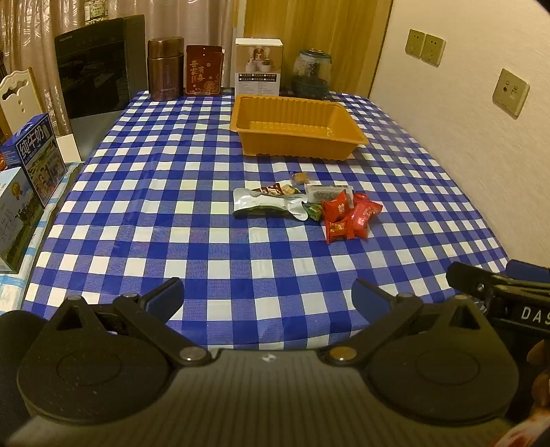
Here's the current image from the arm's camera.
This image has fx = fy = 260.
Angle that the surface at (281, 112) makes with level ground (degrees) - 76 degrees
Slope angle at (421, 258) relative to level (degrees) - 0 degrees
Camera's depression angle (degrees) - 47 degrees
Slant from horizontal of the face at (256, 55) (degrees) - 90 degrees
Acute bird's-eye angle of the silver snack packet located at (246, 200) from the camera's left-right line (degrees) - 1 degree
